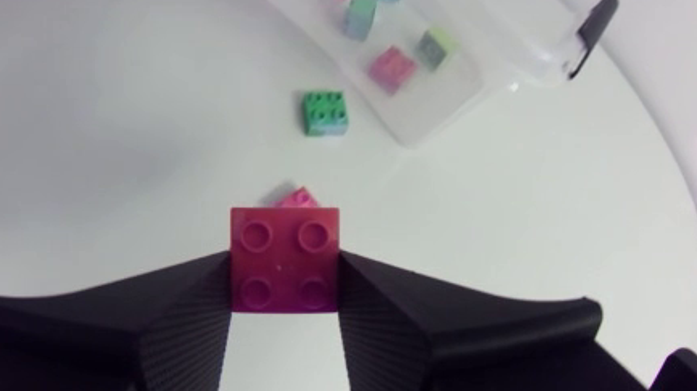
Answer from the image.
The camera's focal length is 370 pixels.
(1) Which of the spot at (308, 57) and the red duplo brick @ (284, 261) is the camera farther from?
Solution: the spot at (308, 57)
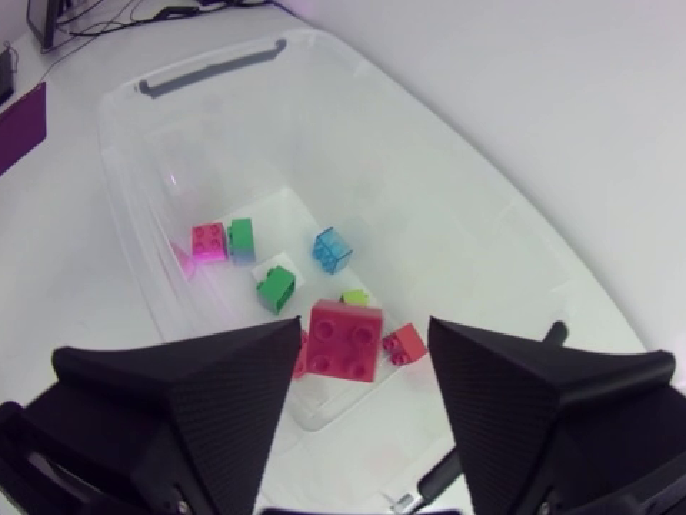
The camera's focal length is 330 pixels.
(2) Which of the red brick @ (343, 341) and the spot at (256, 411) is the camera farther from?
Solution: the red brick @ (343, 341)
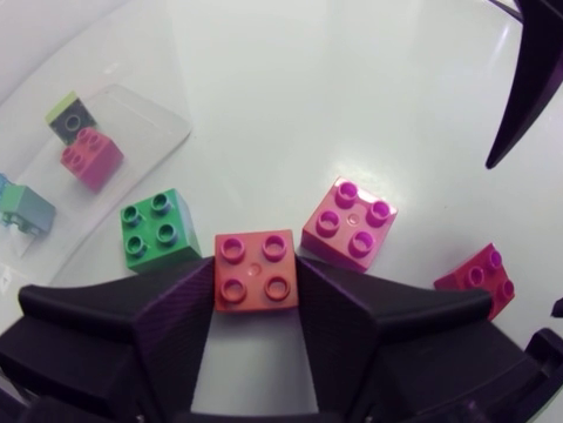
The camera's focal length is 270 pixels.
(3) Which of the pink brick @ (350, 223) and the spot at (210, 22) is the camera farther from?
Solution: the spot at (210, 22)
